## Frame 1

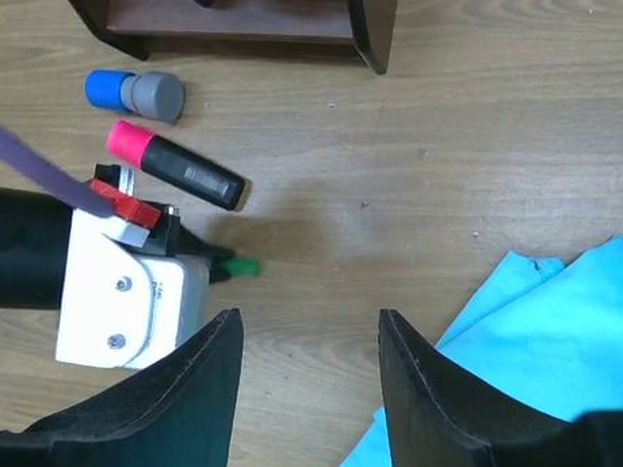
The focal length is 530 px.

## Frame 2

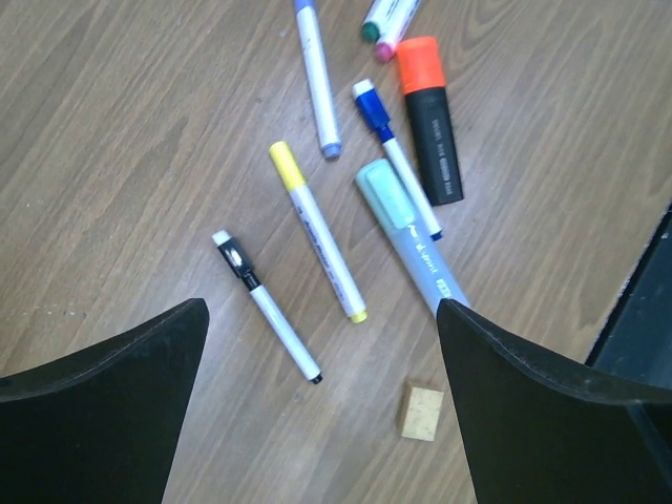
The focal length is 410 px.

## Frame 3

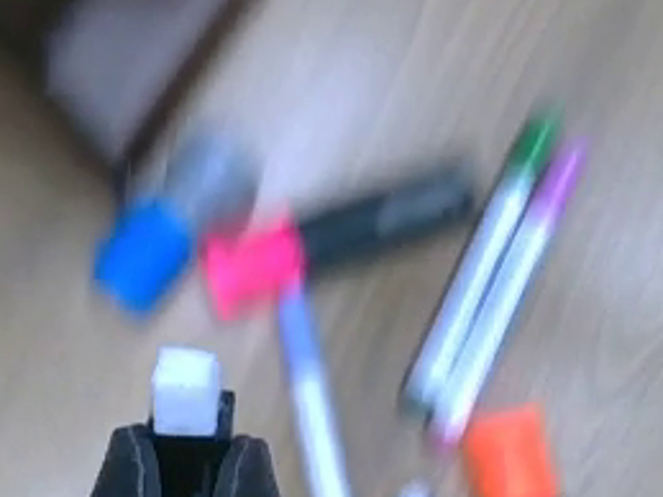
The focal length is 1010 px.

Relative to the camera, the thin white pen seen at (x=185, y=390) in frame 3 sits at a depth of 13.2cm.
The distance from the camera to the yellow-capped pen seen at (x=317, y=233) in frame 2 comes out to 25.5cm.
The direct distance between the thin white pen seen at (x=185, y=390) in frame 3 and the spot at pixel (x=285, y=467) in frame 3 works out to 23.8cm.
